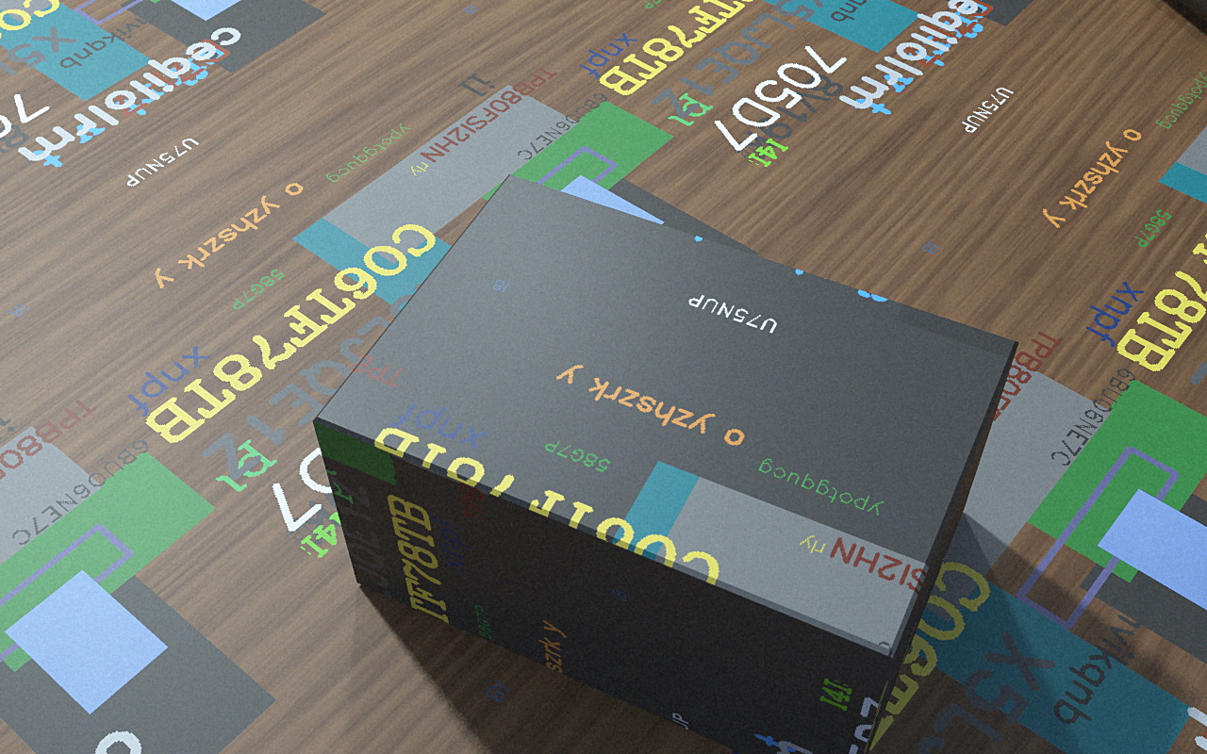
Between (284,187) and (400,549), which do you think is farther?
(284,187)

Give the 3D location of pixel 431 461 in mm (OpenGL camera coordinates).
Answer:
(-32, -16, -258)

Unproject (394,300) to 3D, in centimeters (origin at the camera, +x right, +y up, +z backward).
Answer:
(-5.5, 2.0, -36.6)

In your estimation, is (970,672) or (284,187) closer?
(970,672)

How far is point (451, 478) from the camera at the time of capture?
0.841 ft

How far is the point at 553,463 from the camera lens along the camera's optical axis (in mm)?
257

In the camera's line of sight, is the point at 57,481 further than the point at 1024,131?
No

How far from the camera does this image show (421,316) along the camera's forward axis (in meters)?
0.28

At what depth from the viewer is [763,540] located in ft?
0.81

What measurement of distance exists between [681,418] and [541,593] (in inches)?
1.76

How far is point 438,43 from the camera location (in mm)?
438

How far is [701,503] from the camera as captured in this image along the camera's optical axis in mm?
251

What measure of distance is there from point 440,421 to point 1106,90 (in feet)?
0.85

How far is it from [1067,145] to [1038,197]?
0.084 feet

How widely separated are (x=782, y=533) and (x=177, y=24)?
297mm

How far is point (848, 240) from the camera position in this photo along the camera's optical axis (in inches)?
14.92

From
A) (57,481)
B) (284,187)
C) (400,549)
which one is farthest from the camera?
(284,187)

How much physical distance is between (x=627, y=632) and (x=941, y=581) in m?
0.08

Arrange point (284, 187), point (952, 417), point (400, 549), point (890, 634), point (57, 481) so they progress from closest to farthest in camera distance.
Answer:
point (890, 634), point (952, 417), point (400, 549), point (57, 481), point (284, 187)

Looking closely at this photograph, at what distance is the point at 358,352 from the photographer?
355 mm

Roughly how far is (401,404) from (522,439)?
0.083 ft

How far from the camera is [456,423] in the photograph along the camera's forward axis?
263 millimetres

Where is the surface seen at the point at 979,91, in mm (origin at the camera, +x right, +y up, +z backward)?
(114, 86, -420)
